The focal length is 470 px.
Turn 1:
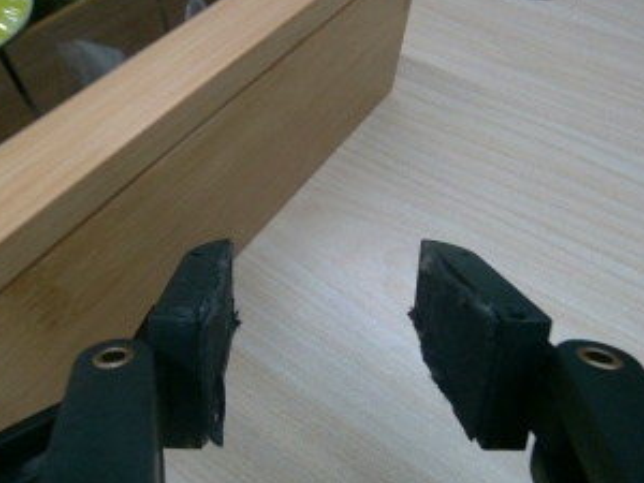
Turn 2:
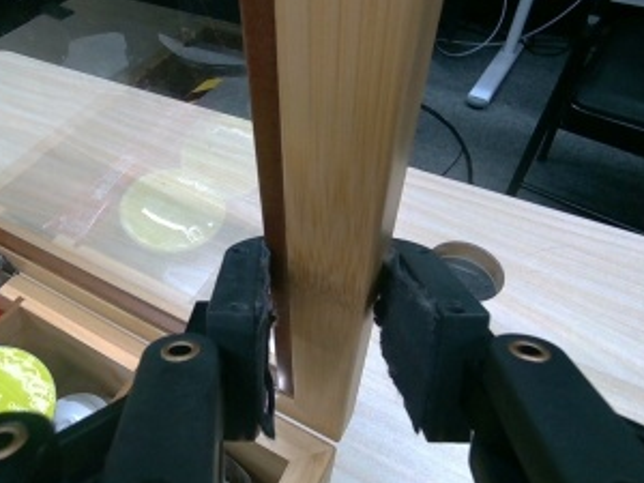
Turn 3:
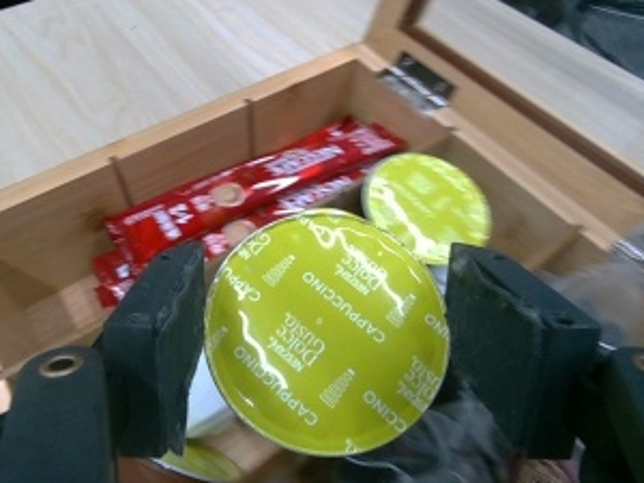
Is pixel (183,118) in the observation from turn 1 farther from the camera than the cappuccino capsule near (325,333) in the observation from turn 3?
Yes
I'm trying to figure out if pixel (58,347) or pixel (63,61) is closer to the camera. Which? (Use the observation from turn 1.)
Pixel (58,347)
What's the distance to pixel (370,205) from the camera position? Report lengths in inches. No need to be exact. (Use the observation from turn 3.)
Approx. 8 inches
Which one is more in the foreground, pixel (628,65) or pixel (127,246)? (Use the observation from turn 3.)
Pixel (127,246)
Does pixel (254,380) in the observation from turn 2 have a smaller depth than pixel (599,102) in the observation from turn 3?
Yes
